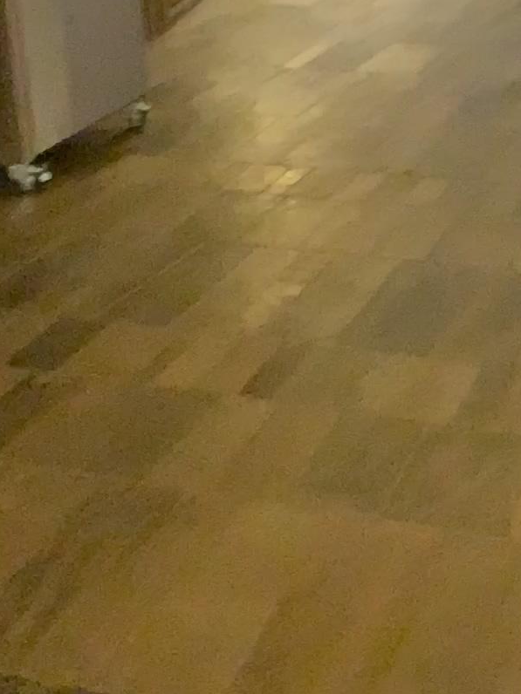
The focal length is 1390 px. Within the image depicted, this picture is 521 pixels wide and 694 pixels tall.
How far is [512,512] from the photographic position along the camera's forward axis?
2824 mm

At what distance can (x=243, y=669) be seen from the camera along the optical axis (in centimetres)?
244

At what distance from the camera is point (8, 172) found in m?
4.82

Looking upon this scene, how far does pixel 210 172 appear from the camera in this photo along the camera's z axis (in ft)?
16.1

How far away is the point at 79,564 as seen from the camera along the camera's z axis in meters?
2.75

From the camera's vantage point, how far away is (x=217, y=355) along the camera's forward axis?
11.6 feet

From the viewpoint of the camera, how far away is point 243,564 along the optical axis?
271 centimetres

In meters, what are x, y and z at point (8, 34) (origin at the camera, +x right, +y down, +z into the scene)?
(-0.83, -1.02, 4.54)

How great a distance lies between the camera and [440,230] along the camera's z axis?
4240mm

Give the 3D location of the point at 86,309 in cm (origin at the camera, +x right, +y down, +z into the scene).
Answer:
(-47, -11, 386)

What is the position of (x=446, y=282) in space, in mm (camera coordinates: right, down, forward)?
(518, -176, 3873)

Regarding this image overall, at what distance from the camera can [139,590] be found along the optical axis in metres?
2.66
